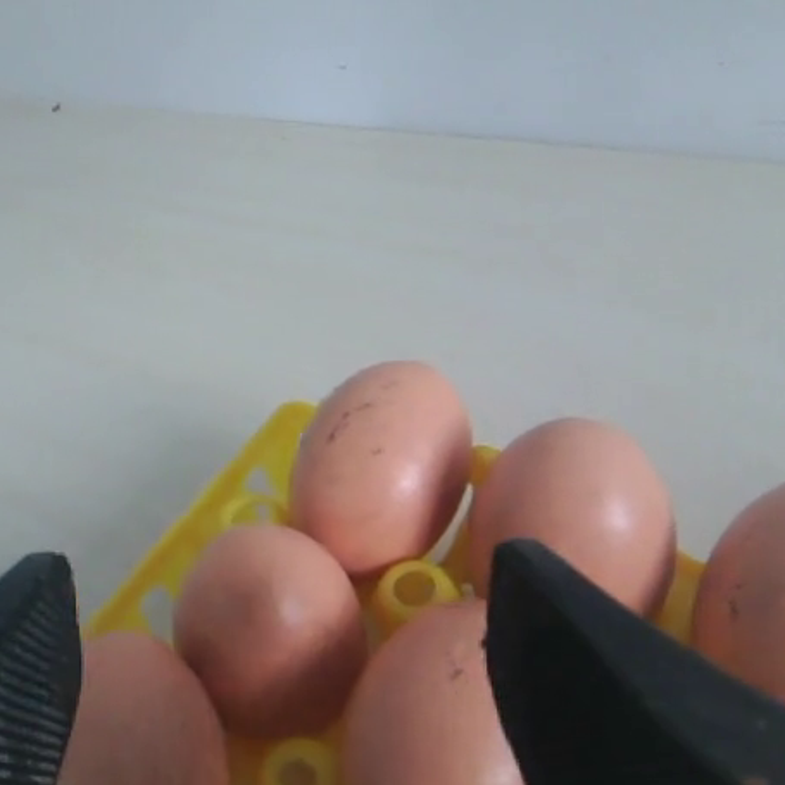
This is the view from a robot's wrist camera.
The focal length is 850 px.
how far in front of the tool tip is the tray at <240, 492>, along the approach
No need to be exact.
I'd say 5 in.
